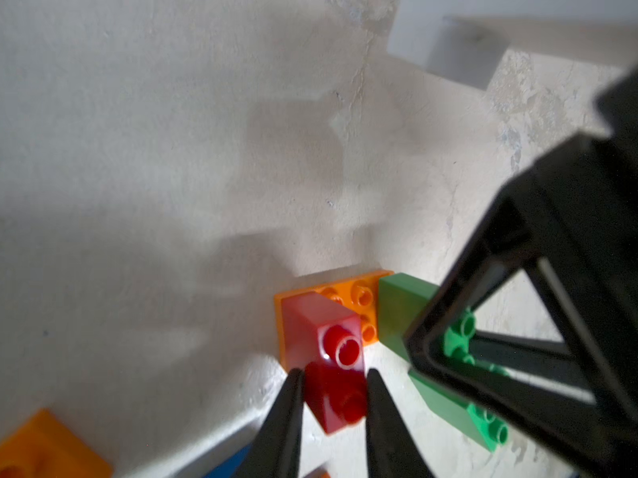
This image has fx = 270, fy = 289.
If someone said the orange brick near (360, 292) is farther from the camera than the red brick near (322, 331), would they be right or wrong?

right

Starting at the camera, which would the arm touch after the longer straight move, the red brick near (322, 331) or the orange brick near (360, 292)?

the orange brick

